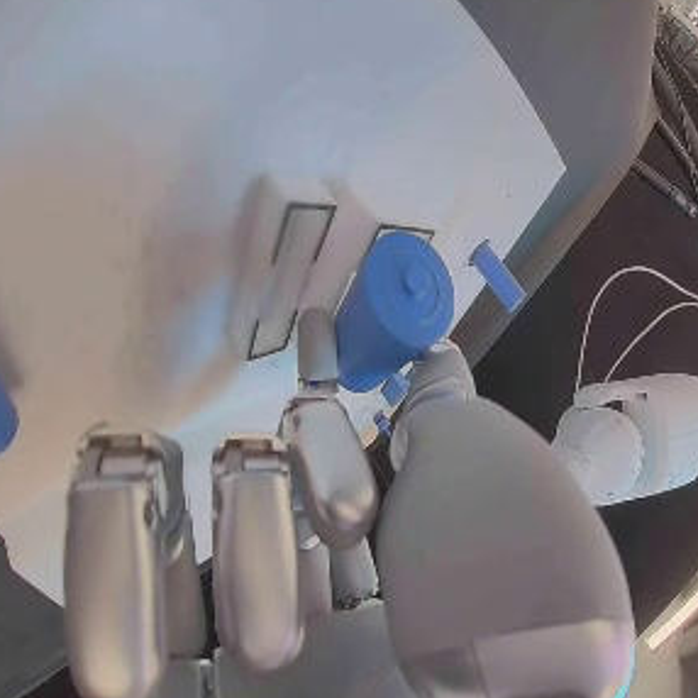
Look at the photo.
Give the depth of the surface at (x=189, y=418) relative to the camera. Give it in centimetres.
About 13.5 cm.
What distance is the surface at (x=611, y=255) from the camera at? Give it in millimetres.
About 516 mm.
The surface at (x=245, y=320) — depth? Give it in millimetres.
About 113 mm.
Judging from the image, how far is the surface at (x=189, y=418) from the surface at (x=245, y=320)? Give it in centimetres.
About 5.1 cm.
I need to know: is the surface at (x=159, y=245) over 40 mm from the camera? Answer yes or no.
Yes.
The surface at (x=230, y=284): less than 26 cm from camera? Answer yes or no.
Yes.
